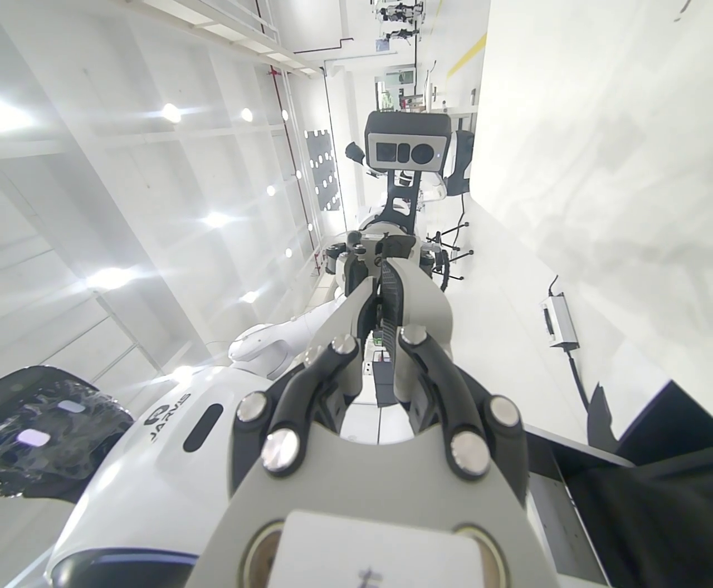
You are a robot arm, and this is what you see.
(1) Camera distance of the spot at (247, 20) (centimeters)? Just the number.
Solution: 480.3
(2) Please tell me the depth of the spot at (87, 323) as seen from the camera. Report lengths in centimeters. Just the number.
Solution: 308.9
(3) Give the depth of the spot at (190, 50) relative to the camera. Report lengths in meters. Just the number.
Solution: 4.203
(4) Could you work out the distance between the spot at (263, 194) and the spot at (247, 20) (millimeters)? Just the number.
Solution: 3194
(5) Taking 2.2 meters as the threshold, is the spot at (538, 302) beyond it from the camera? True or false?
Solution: false
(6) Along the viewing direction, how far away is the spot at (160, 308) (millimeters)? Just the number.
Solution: 4002
